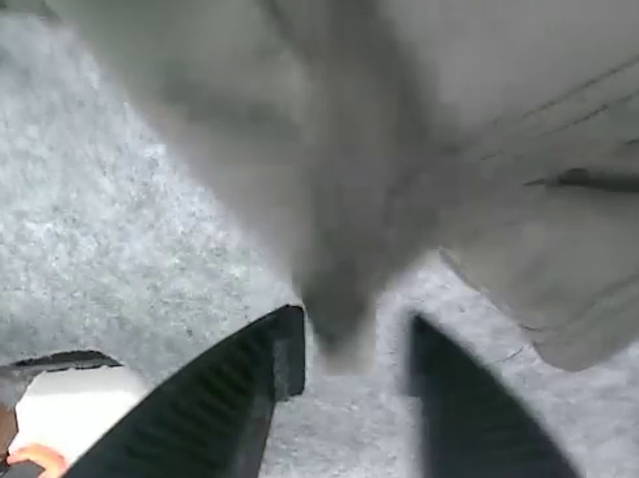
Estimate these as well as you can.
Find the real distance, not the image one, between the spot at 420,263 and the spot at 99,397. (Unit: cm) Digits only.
14.0
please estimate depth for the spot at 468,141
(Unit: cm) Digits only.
15.0
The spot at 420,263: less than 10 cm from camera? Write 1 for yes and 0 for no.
0
